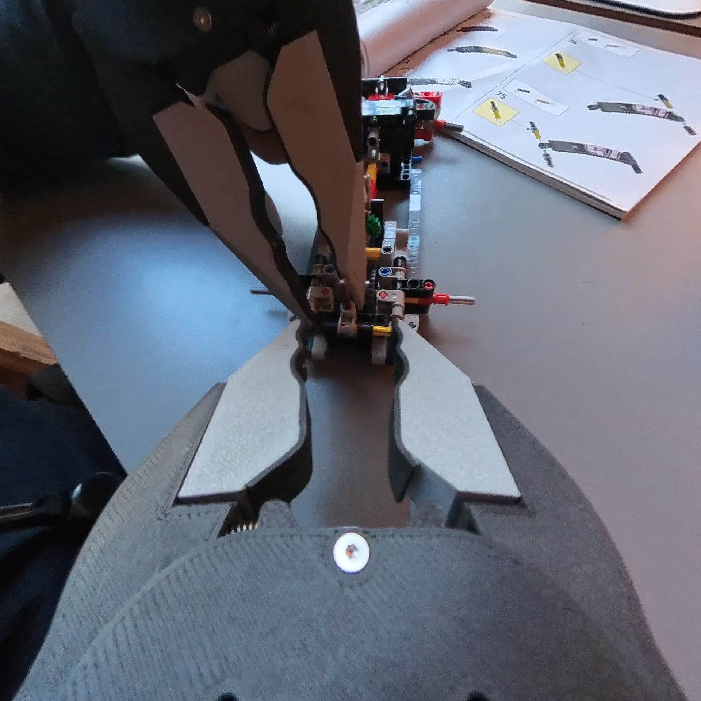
The distance from the camera to point (348, 4) is 10 cm.
In this image, the depth of point (594, 152) is roughly 22 cm.
Between point (518, 272) and point (695, 513), the object deeper in the scene is point (518, 272).
Comparing how far point (554, 40) and point (603, 337) are from the camera, the nearer is point (603, 337).
The depth of point (62, 562) is 16 cm.
Measured point to point, point (62, 562) and point (603, 337) are 33 cm apart.
